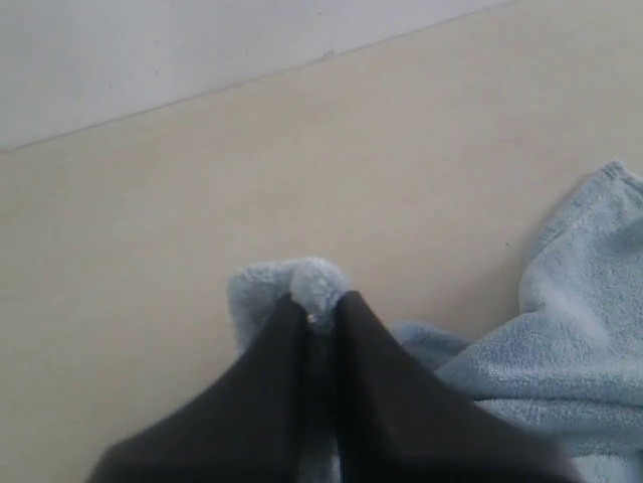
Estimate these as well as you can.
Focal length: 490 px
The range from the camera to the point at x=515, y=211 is 0.507 meters.
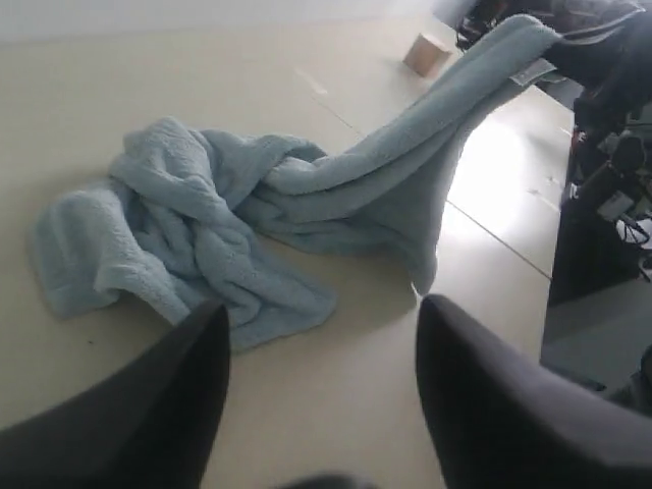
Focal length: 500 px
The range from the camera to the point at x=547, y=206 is 0.923 meters.
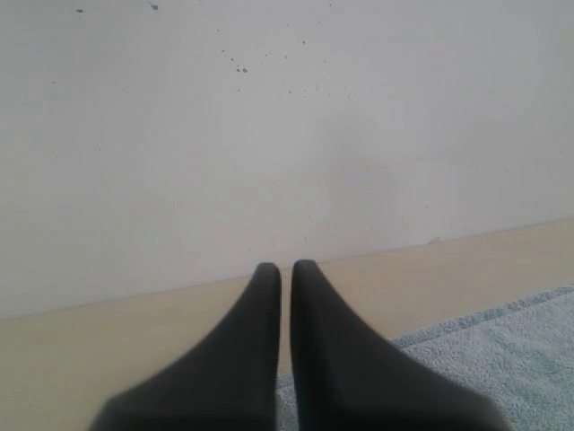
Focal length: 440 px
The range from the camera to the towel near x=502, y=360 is 0.460 meters.
